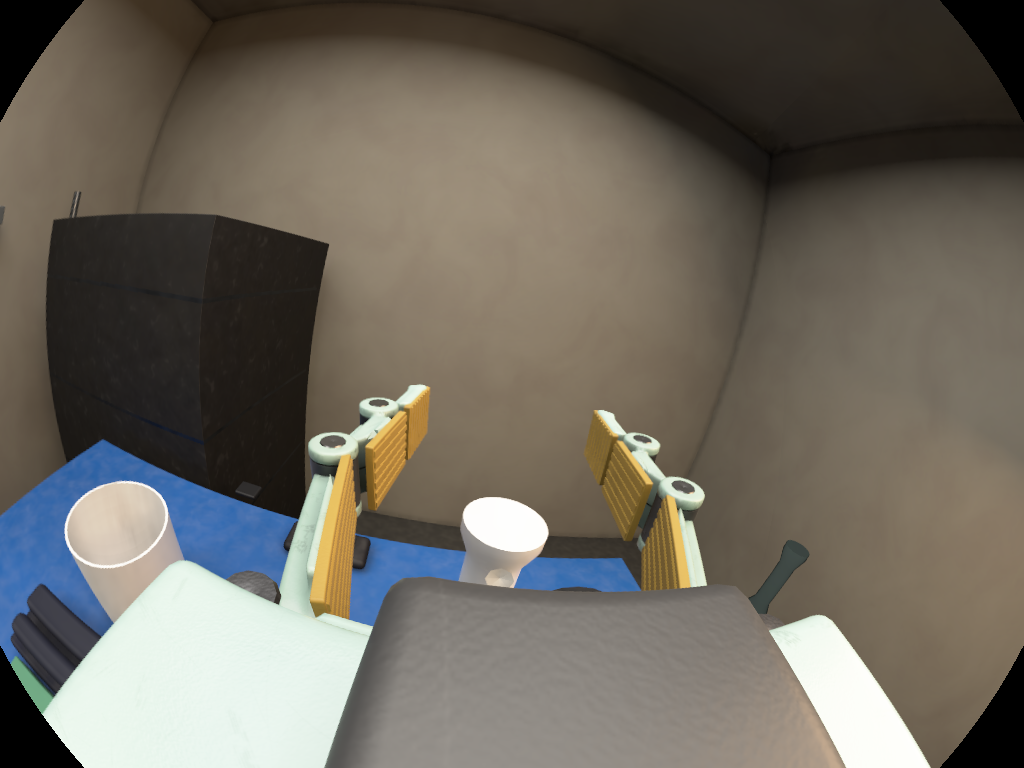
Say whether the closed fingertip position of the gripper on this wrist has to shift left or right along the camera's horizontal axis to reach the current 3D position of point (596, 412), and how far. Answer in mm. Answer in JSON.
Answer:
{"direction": "right", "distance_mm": 56}

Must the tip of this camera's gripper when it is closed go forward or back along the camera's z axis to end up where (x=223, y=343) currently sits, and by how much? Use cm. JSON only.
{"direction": "forward", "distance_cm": 45.2}

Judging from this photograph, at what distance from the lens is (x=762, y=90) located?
980 mm

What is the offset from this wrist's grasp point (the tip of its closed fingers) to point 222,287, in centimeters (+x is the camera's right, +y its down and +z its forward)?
(-68.3, -25.8, 39.3)

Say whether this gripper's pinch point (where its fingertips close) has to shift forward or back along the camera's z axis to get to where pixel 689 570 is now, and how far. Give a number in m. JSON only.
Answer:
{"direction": "back", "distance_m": 0.122}

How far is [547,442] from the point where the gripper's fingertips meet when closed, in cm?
161.7

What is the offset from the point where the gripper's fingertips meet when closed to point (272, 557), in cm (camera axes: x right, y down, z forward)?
(-47.3, 31.5, 30.9)

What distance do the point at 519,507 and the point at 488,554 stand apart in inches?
2.00

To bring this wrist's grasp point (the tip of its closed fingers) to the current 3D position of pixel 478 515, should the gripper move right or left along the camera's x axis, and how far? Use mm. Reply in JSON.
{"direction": "left", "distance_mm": 20}

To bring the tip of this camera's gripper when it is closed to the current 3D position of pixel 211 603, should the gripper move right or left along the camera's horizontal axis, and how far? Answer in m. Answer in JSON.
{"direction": "left", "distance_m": 0.039}

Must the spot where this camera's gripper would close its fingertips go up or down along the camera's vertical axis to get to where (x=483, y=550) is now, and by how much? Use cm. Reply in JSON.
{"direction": "down", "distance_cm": 6.8}

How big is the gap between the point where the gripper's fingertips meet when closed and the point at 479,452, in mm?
1576

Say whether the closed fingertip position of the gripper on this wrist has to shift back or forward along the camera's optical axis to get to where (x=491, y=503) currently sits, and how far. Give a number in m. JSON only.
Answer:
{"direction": "forward", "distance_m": 0.024}

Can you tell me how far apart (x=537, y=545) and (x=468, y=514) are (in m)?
0.05

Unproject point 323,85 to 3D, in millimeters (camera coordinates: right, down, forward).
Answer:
(-925, -1464, 1066)

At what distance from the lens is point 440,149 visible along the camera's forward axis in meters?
1.29

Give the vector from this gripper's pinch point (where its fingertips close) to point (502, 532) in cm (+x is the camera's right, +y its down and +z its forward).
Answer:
(-0.4, 6.1, -0.4)

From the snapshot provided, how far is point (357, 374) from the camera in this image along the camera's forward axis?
152.4cm

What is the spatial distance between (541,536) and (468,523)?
4.7cm

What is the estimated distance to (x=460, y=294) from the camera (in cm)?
150.3
